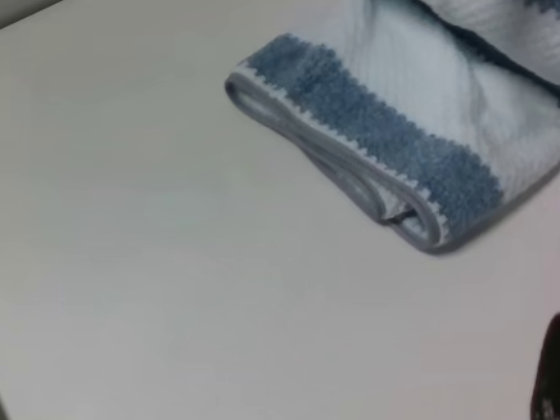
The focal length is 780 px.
Is advancing the gripper 6 inches too little to take its fingertips up to the towel at x=406, y=125?

Yes.

Say left or right: where is the gripper relative to the towel at x=406, y=125 in the picture?

Left.

